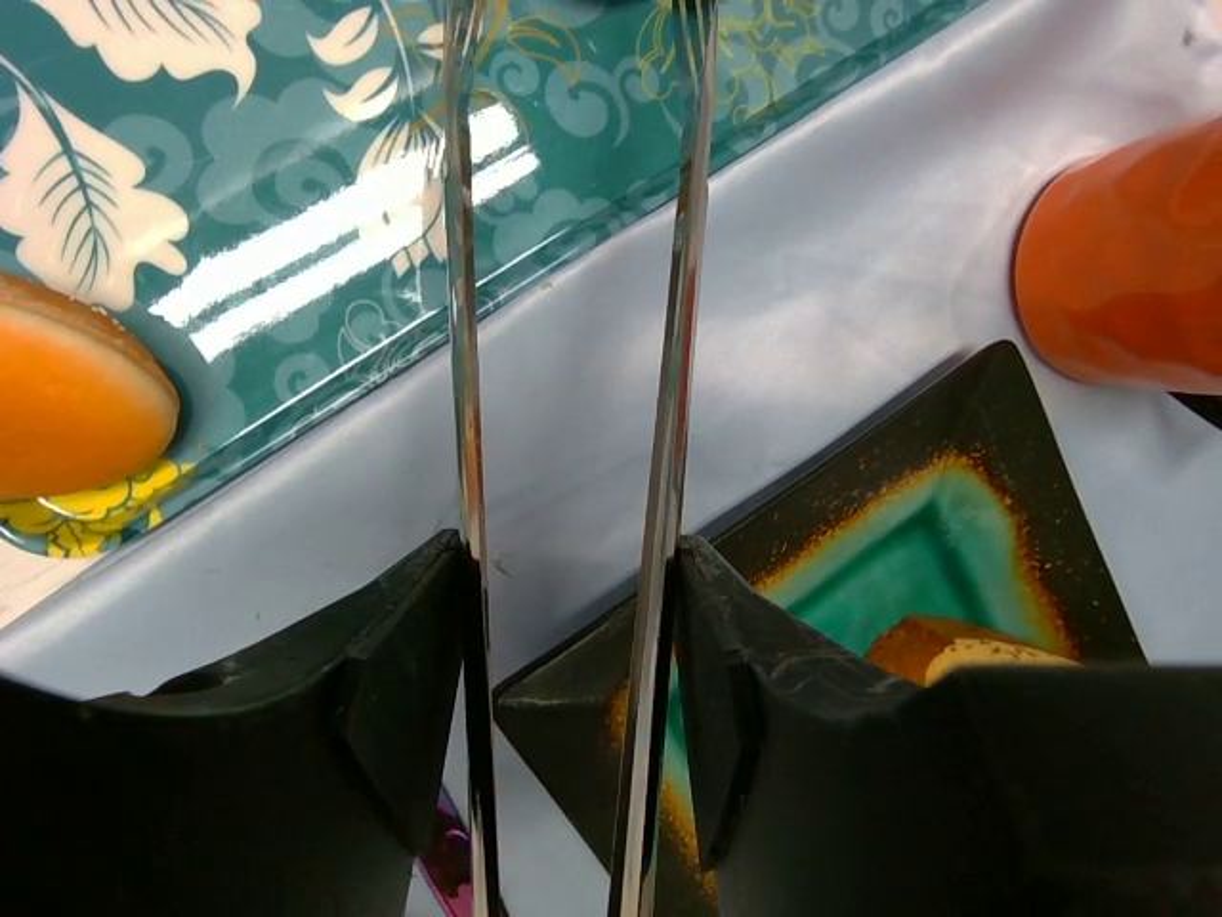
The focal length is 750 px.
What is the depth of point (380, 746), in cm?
9.2
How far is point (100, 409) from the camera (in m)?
0.17
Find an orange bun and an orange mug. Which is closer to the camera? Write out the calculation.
Orange bun: at (86, 396), depth: about 16.8 cm
Orange mug: at (1117, 258), depth: about 22.6 cm
Depths: 16.8 < 22.6
Closer: orange bun
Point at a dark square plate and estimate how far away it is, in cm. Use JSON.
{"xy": [944, 511], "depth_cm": 26.5}
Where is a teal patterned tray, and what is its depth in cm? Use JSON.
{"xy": [214, 157], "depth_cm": 20.1}
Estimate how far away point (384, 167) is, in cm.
21.2
